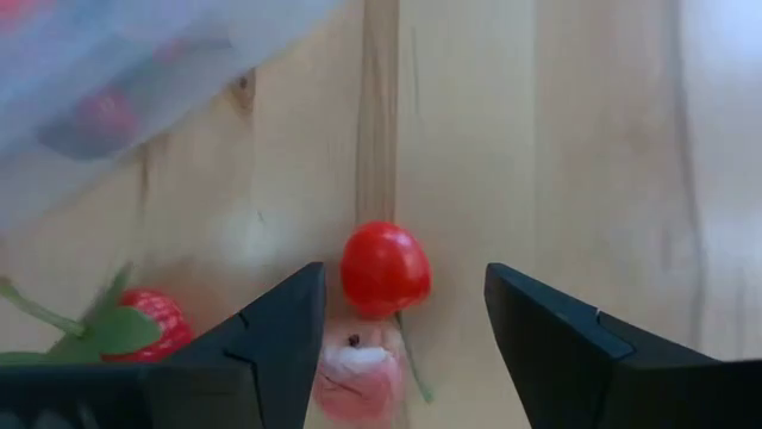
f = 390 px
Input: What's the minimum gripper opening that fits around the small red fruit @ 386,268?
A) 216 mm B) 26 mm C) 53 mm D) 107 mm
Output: B)
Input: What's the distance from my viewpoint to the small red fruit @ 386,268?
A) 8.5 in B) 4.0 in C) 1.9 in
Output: B)
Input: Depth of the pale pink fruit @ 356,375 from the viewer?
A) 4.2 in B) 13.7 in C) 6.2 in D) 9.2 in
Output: A)
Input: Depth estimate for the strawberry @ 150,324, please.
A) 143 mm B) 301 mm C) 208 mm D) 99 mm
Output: D)
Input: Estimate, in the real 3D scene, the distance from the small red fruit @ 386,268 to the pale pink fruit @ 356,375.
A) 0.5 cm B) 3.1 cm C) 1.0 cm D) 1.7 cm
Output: B)
